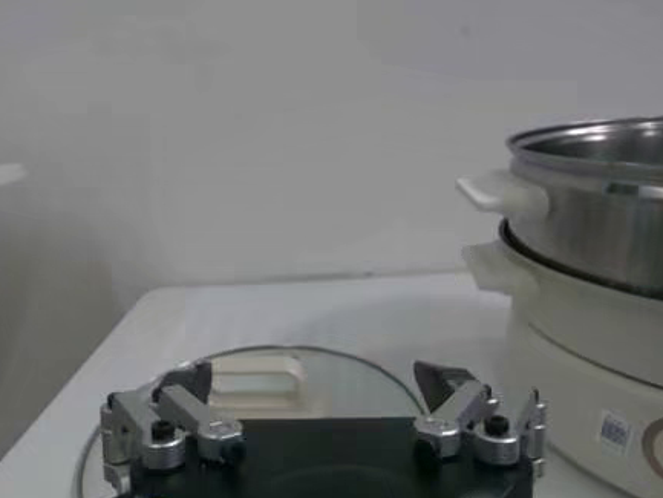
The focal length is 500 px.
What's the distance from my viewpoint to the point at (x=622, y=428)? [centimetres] 32.1 centimetres.
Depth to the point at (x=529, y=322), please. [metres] 0.382 metres.
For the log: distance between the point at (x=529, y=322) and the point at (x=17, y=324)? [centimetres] 74.8 centimetres.
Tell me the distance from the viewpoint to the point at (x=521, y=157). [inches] 14.2 inches.
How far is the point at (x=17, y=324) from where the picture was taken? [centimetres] 75.6 centimetres.
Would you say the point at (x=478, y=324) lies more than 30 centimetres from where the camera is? Yes.
